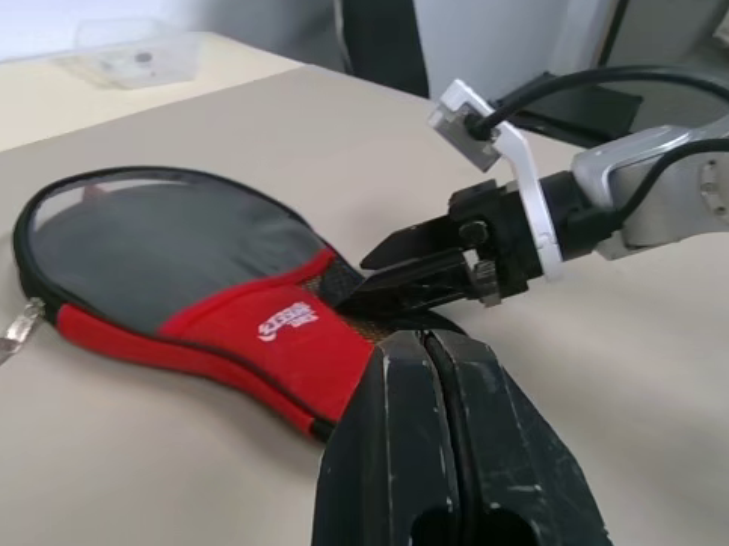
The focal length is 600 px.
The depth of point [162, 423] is 10 inches.
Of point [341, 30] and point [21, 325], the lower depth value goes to point [21, 325].
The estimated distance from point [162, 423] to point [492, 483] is 9 inches.
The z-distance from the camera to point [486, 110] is 11 inches.
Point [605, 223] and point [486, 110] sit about 3 inches from each other.
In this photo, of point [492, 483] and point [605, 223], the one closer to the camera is point [492, 483].
